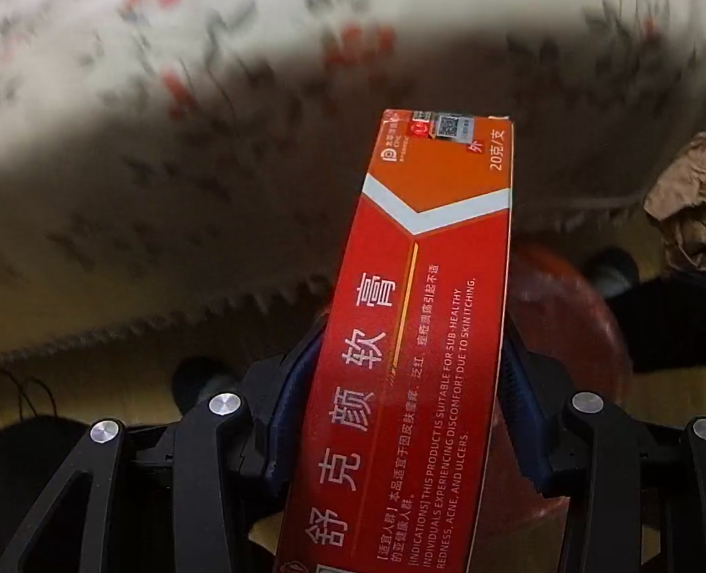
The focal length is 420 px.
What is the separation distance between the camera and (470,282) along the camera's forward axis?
0.096 meters

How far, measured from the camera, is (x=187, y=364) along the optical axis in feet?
2.050

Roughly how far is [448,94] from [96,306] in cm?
28.9

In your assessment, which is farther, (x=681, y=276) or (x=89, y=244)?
(x=89, y=244)

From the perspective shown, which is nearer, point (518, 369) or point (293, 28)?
point (518, 369)

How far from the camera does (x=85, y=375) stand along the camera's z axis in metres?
0.650

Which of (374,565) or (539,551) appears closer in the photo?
(374,565)

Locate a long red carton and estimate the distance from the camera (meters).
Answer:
(408,347), 0.092 meters

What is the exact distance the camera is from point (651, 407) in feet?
1.933

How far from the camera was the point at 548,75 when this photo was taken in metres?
0.157

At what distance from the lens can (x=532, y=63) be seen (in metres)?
0.149

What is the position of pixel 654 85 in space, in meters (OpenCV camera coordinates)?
(0.165, -0.107, 0.166)

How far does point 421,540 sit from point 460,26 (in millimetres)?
165

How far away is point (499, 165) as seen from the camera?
0.107 metres

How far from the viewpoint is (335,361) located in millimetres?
93

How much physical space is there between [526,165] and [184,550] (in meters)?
0.255

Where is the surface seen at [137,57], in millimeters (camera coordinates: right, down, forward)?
(-87, -84, 129)

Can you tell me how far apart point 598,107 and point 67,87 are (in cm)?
26.2
